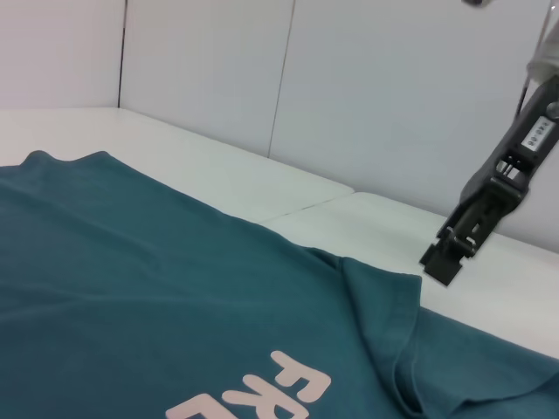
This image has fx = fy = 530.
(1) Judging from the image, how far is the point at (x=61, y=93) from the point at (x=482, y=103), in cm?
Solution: That's roughly 73.7 centimetres.
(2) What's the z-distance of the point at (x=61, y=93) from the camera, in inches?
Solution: 39.5 inches, roughly.
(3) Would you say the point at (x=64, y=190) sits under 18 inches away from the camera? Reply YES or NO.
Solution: NO
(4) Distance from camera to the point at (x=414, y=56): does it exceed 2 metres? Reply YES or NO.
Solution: NO
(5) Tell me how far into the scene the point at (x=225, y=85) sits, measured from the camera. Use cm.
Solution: Its depth is about 98.0 centimetres.
